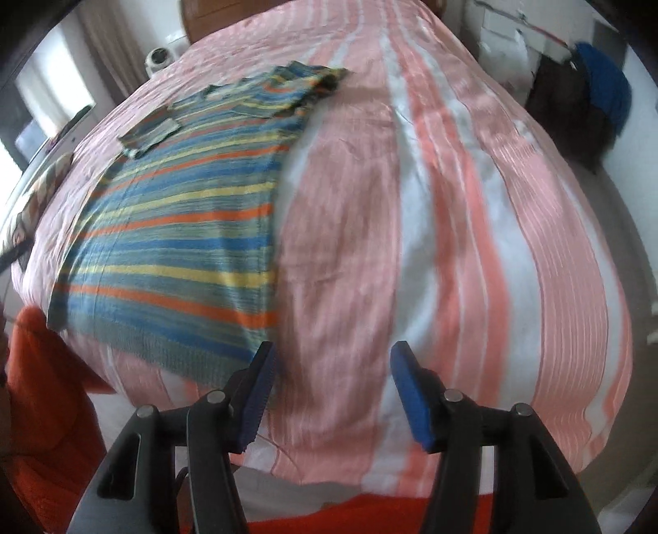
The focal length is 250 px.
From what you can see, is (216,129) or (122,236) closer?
(122,236)

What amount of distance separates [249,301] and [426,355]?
124 mm

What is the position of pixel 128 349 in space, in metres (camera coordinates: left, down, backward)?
(0.191, 0.063, -0.174)

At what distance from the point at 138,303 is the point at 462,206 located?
11.65 inches

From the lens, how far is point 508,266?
6.13 inches

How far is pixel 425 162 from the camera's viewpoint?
21.0 cm

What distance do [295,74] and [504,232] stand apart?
0.394m

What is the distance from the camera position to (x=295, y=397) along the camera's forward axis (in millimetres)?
160

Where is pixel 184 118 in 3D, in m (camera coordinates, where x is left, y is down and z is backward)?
(0.266, -0.296, -0.326)

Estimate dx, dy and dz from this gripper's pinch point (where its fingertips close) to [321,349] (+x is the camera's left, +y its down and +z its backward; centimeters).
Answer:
(0.8, 0.6, -2.9)

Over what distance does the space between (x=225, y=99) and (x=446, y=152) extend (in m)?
0.381

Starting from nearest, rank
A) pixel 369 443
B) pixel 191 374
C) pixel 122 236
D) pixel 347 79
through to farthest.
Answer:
pixel 369 443, pixel 191 374, pixel 122 236, pixel 347 79

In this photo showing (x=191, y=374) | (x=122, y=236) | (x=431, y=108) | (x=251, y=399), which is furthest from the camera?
(x=431, y=108)

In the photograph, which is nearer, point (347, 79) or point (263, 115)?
point (263, 115)

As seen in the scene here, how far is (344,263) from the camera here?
0.578 ft

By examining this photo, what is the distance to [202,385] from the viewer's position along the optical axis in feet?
0.565

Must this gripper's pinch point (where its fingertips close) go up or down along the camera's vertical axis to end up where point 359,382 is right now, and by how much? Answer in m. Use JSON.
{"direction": "down", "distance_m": 0.028}

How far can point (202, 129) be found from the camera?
286 millimetres

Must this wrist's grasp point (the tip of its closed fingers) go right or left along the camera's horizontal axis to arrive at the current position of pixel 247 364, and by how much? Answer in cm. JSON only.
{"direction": "left", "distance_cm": 6.0}

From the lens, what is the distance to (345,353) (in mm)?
157

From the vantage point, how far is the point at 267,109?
280 mm

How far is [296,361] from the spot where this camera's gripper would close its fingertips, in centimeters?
4.2

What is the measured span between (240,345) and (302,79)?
0.388m

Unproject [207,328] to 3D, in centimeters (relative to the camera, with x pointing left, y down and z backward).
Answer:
(9.3, 3.4, -17.0)

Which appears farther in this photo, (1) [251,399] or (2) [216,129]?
(2) [216,129]

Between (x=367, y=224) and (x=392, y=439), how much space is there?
15.6 centimetres

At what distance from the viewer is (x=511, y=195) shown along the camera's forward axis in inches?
6.96
